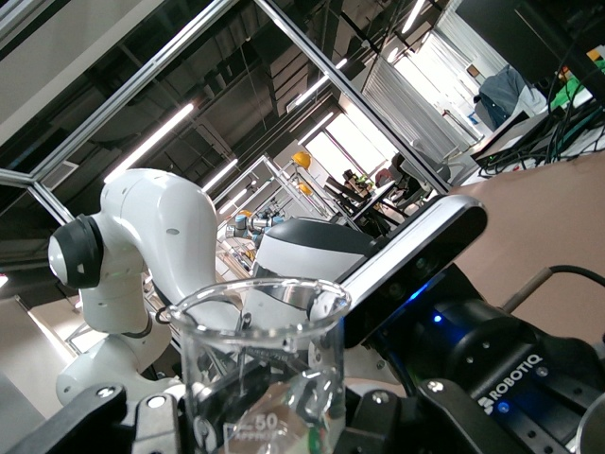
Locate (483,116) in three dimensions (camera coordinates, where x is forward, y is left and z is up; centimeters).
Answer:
(259.7, -127.9, 79.8)

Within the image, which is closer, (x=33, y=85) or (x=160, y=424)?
(x=160, y=424)

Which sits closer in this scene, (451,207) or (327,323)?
(327,323)

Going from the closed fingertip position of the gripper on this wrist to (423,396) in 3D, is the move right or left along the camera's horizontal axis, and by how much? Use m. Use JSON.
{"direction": "right", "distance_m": 0.044}

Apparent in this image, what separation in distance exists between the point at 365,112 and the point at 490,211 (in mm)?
698

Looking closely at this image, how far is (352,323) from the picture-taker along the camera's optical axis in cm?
18.4

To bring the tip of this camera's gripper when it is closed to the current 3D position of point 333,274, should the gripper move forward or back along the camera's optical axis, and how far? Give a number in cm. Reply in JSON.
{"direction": "forward", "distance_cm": 11.4}

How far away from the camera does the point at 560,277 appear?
1.611 ft

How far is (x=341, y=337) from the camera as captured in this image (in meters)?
0.107

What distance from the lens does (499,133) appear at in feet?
4.338

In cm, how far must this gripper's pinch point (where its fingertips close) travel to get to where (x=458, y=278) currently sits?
10.9

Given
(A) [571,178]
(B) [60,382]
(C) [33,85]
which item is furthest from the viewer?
(C) [33,85]

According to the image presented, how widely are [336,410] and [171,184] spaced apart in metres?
0.410

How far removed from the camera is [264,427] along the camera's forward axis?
0.093m

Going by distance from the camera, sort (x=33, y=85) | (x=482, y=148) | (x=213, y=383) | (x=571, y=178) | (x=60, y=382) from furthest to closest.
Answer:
(x=33, y=85) > (x=482, y=148) > (x=571, y=178) > (x=60, y=382) > (x=213, y=383)

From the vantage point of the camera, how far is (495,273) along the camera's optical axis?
0.633 meters

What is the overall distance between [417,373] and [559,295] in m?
0.378

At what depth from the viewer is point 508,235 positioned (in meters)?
0.718

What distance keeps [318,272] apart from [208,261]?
0.647ft

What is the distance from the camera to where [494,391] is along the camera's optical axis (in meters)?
0.179

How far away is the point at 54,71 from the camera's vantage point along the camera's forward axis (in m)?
2.389

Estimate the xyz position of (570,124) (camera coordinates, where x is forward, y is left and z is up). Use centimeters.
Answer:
(86.1, -63.2, 24.7)

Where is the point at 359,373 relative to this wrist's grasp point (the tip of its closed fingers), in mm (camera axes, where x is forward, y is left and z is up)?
(67, -46, -32)

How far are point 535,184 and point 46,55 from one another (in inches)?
113.86

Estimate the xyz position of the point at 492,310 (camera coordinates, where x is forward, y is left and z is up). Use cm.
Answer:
(19.0, -9.8, -4.3)

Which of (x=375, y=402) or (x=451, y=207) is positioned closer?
(x=375, y=402)

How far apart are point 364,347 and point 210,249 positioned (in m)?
0.277
